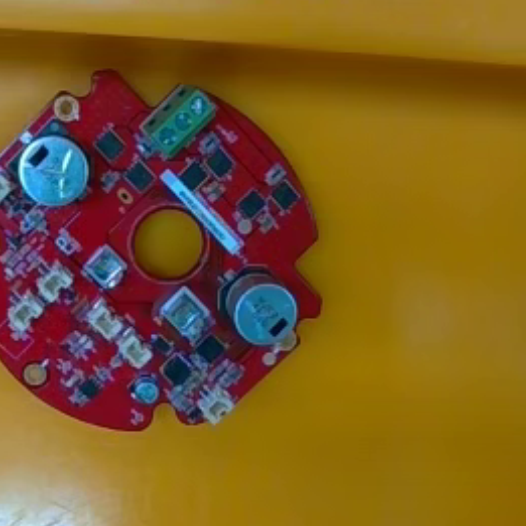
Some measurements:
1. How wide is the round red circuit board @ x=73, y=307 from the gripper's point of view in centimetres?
approx. 9.1 cm
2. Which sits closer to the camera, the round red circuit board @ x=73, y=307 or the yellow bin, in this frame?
the yellow bin
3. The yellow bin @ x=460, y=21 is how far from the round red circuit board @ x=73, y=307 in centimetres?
approx. 11.5 cm
